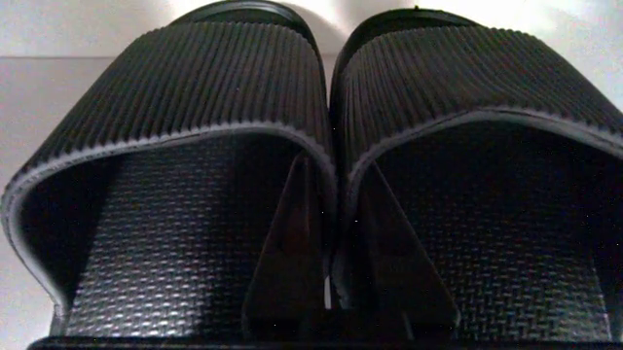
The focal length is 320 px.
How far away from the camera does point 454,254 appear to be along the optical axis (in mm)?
114

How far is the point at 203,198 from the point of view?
0.425ft

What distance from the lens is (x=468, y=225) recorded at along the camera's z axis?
121 mm

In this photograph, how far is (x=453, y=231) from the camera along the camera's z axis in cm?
12.0

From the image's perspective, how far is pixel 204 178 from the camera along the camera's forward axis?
131mm

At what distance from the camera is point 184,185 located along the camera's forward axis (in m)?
0.130

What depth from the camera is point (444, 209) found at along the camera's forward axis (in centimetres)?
12.3

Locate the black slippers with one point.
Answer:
[196,107]
